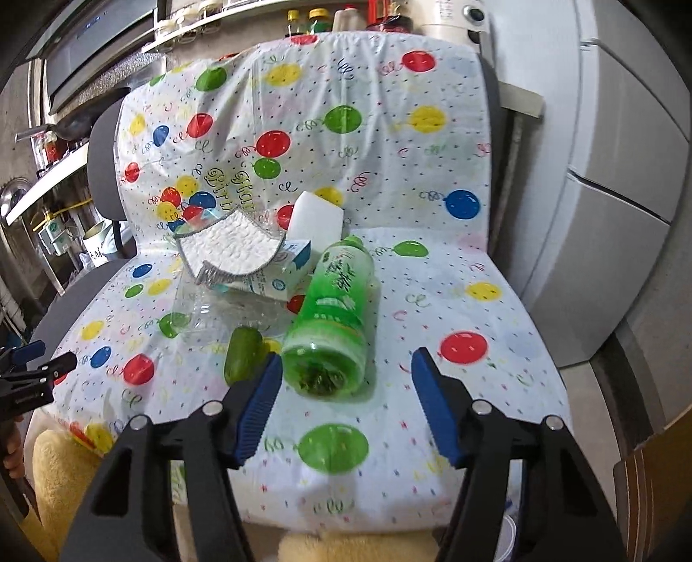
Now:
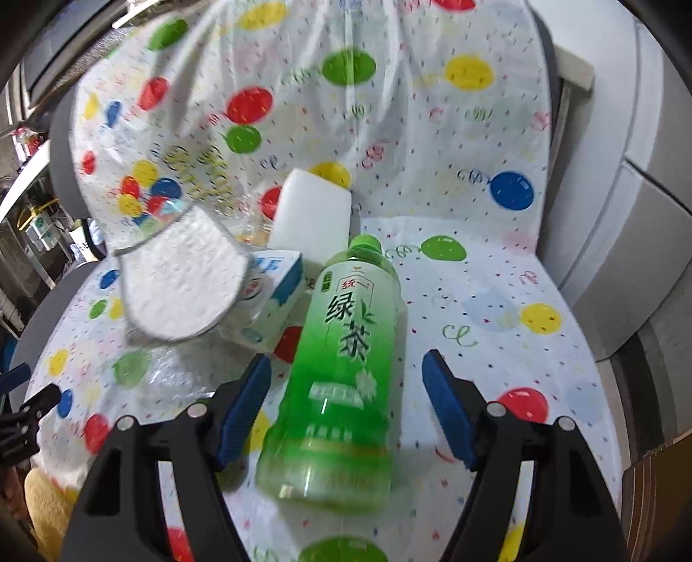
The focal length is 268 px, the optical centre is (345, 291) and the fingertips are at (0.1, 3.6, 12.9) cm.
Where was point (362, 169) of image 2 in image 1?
[351, 193]
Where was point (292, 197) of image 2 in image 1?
[301, 210]
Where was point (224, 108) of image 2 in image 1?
[254, 144]
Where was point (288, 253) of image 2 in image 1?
[301, 241]
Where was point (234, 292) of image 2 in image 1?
[270, 257]
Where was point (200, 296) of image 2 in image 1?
[247, 259]
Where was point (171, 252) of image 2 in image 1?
[220, 237]
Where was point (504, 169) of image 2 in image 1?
[455, 188]
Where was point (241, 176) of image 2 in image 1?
[263, 195]
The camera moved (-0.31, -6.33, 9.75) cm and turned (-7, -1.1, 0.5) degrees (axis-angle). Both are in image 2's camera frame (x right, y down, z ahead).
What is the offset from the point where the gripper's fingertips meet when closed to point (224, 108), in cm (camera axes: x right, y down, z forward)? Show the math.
In image 1: (254, 144)
Lens distortion: too large to triangulate
Depth ≈ 20.7 cm
Right of the camera ≈ -12.5 cm
Down from the camera ≈ -18.9 cm
From the fingertips = (right, down, depth) - fingertips = (-12.5, -18.9, 20.7) - (0.1, 3.6, 12.9) = (-12.6, -22.5, 7.8) cm
Between the fingers? no
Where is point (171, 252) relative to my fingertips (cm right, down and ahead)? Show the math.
In image 1: (220, 237)
Lens distortion: too large to triangulate
Depth ≈ 17.1 cm
Right of the camera ≈ -13.3 cm
Down from the camera ≈ -3.0 cm
From the fingertips = (right, down, depth) - fingertips = (-13.3, -3.0, 17.1) - (0.1, 3.6, 12.9) = (-13.4, -6.6, 4.2) cm
Between the fingers? no
